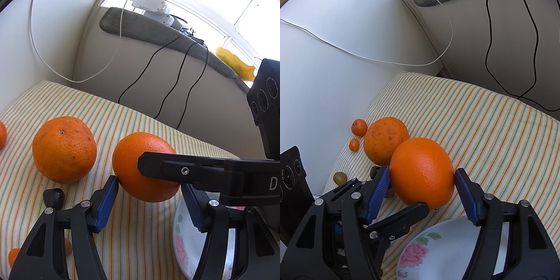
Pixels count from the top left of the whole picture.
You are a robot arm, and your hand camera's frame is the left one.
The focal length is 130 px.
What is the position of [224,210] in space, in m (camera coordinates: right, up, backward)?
(0.049, -0.042, -0.058)

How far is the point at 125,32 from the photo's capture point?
264mm

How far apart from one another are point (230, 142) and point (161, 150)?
532mm

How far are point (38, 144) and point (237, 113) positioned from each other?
0.552 meters

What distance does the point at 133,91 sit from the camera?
1.229ft

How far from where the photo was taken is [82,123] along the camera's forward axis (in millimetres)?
136

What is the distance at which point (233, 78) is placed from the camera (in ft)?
1.010

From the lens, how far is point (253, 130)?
0.423 m

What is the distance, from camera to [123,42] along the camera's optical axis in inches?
11.15

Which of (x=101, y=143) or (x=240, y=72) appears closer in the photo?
(x=101, y=143)

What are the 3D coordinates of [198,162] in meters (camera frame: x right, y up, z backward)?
(0.034, -0.013, -0.070)

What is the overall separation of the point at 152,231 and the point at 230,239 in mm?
145

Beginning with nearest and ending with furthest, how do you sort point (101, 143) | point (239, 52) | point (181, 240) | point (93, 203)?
1. point (93, 203)
2. point (181, 240)
3. point (101, 143)
4. point (239, 52)

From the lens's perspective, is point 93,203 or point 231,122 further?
point 231,122

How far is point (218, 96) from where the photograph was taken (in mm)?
359

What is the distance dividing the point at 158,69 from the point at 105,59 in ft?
0.505

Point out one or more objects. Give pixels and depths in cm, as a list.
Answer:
- dark grape (54,197): 10.1 cm

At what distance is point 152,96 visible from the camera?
1.251 ft
